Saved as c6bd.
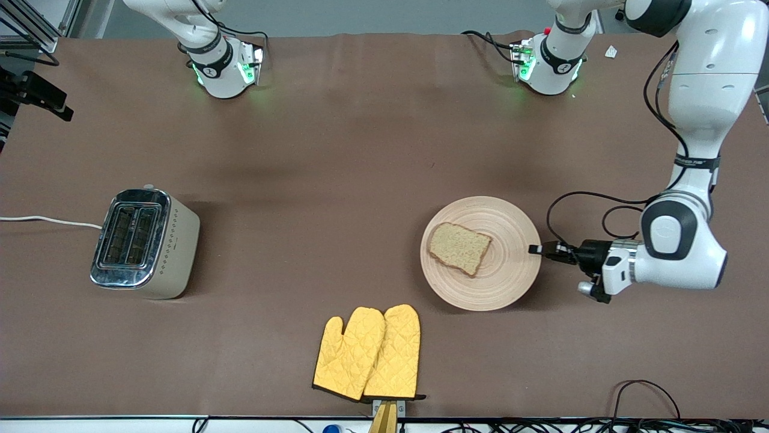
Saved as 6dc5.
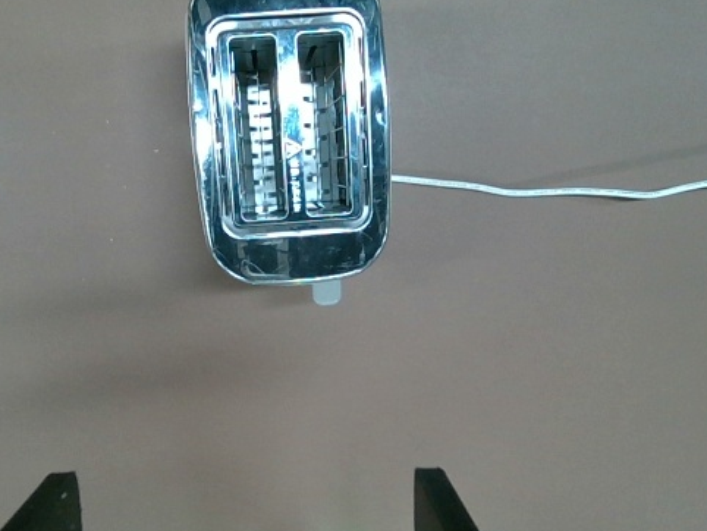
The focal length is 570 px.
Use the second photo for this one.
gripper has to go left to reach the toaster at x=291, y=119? no
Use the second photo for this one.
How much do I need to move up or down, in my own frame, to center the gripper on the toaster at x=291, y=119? up: 0.147 m
